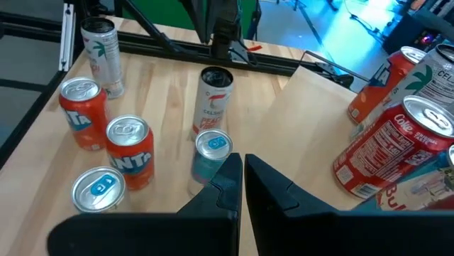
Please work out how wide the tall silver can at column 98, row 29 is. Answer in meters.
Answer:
0.054 m
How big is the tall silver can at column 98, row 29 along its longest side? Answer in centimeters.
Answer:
15.8 cm
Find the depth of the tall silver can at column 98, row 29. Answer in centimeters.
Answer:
39.9 cm
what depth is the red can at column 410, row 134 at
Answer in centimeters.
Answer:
20.5 cm
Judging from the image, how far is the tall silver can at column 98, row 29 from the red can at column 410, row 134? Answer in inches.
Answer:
18.5 in
